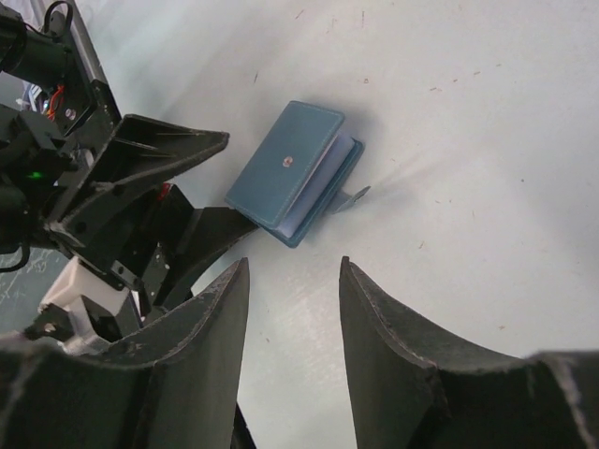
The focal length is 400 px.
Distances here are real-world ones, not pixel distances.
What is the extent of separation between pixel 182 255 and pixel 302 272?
107 mm

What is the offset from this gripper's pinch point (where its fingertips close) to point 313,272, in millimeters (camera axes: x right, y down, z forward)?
(14, 23, 188)

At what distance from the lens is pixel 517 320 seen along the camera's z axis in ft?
0.863

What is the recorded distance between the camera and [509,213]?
0.274 m

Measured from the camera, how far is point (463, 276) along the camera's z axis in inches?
11.11

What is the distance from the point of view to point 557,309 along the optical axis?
25.4 centimetres

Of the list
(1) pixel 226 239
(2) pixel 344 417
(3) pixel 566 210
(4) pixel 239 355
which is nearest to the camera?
(4) pixel 239 355

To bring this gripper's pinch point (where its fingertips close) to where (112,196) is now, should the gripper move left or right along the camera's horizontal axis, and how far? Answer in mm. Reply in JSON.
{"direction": "left", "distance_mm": 118}

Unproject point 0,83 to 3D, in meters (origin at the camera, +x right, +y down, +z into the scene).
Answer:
(-0.479, -0.225, 0.636)

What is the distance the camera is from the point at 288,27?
38.5cm

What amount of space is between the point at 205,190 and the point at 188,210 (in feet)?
0.143

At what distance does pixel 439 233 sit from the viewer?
11.56 inches

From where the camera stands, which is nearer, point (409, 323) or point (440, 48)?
point (409, 323)

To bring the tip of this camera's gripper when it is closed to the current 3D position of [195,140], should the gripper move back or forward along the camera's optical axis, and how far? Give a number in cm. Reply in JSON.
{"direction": "forward", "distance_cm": 13.0}

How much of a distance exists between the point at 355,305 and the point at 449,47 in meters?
0.273

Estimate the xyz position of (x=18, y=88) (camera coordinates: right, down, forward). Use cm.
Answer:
(-43.2, -20.9, 61.1)

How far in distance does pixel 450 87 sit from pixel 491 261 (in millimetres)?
133

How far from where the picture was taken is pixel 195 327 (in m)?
0.085

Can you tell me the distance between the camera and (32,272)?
0.526 m

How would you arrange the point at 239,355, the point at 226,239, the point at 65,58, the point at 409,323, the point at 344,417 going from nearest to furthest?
the point at 409,323 → the point at 239,355 → the point at 344,417 → the point at 226,239 → the point at 65,58

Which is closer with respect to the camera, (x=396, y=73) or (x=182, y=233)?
(x=396, y=73)

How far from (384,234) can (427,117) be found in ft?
0.313

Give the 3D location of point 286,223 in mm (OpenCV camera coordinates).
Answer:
(-10, -1, 322)

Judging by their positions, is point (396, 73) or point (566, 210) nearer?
point (566, 210)

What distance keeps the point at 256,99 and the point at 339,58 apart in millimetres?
89

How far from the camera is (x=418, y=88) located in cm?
31.5

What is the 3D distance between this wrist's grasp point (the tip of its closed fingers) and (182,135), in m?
0.178
